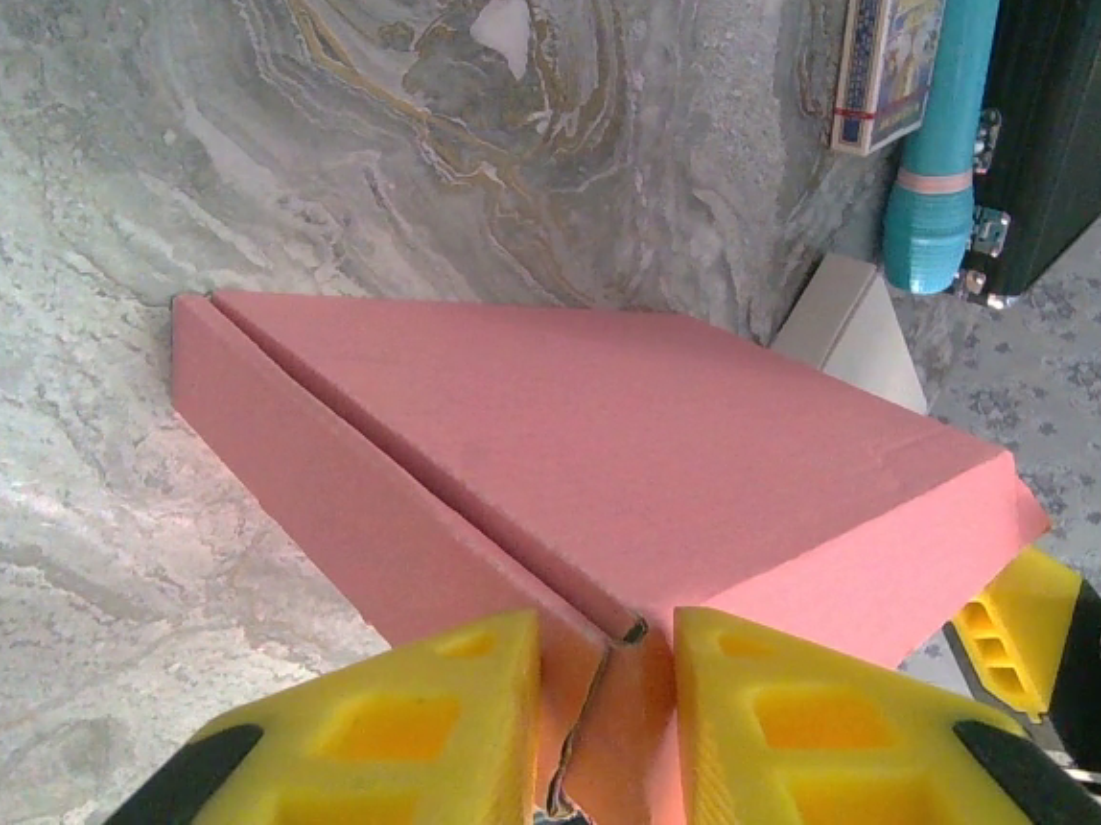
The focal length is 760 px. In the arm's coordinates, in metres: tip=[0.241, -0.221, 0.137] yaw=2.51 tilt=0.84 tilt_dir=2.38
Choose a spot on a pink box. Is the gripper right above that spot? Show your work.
Pink box: at (601, 424)
Spot straight below the gripper: (524, 590)
Gap right in the image ≈ 0.049 m
Gap up in the image ≈ -0.013 m (measured in the arm's xy plane; from this camera angle, the point appears above the landing spot)
Image right, in the arm's axes = (cos(yaw), sin(yaw)) = (cos(2.51), sin(2.51)) = (-0.807, 0.590)
Image up, in the arm's axes = (-sin(yaw), cos(yaw)) = (-0.590, -0.807)
Move = gap right × image right + gap up × image up = 0.049 × (-0.807, 0.590) + (-0.013) × (-0.590, -0.807) = (-0.032, 0.039) m
Target = tip + move = (0.241, -0.221) + (-0.032, 0.039) = (0.209, -0.182) m
Length of the move = √((-0.032)² + 0.039²) = 0.050 m
Lined up (within 0.02 m)? 0.050 ≥ 0.02, so no
